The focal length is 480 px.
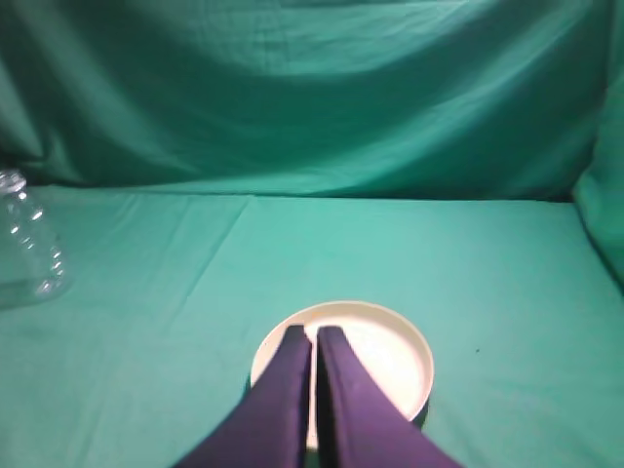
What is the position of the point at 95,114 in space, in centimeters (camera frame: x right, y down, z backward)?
(-39.4, -18.3, -86.7)

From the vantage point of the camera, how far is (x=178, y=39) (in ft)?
2.505

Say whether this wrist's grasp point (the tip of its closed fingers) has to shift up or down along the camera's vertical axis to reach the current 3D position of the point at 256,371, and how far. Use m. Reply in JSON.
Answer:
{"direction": "down", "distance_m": 0.139}

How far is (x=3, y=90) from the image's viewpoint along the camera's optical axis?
860 millimetres

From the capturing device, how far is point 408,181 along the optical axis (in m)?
0.810

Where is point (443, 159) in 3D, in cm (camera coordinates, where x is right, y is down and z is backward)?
(20.8, -9.2, -77.4)

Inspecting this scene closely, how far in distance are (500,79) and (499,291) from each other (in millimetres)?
304

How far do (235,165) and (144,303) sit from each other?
1.071 feet

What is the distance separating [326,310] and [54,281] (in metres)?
0.413

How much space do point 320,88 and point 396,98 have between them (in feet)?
0.394

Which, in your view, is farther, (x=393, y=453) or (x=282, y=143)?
(x=282, y=143)

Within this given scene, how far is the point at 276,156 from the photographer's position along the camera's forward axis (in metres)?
0.848

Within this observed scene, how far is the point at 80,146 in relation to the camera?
0.914 meters

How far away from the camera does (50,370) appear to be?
0.551m

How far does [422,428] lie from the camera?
449 millimetres

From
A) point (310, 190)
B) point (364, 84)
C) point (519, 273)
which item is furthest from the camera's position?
point (310, 190)

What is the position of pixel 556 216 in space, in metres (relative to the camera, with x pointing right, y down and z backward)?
(0.355, 0.001, -0.708)

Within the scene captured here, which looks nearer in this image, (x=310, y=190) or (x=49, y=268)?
(x=49, y=268)

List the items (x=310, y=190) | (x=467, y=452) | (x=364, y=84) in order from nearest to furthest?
(x=467, y=452) → (x=364, y=84) → (x=310, y=190)

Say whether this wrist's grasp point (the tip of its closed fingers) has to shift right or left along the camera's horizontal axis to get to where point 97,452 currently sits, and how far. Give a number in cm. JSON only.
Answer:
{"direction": "left", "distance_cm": 20.4}

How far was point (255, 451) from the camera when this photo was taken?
6.5 cm

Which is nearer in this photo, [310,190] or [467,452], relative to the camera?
[467,452]

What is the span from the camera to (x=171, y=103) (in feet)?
2.727

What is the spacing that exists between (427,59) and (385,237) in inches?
10.43

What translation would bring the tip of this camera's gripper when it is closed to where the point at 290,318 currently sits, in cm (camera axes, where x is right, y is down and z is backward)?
(-2.7, 9.2, -42.8)

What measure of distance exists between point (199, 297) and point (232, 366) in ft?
0.449

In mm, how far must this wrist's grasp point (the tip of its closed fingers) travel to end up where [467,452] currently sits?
379
